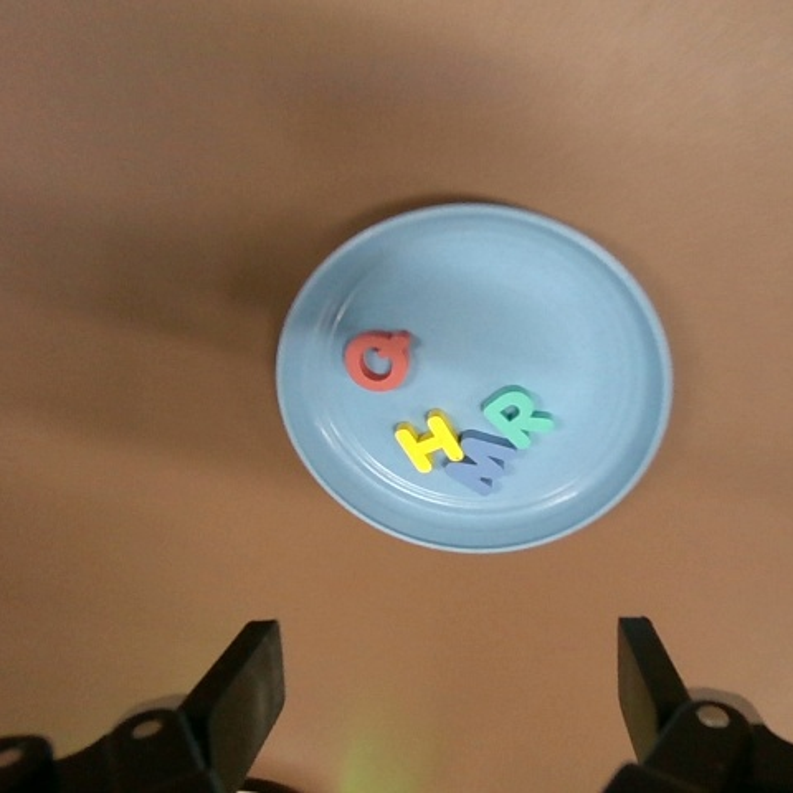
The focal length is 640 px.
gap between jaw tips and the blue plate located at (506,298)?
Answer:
About 7.4 in straight-line.
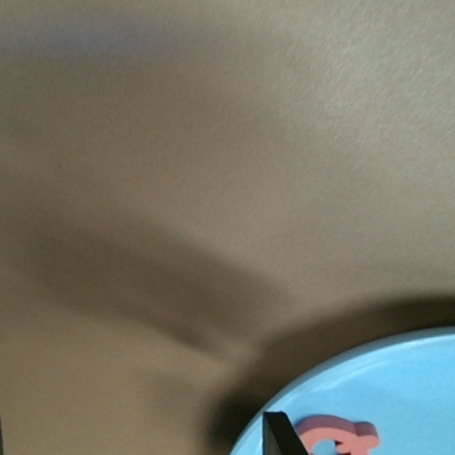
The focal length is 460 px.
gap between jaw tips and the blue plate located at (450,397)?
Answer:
About 5.2 in straight-line.
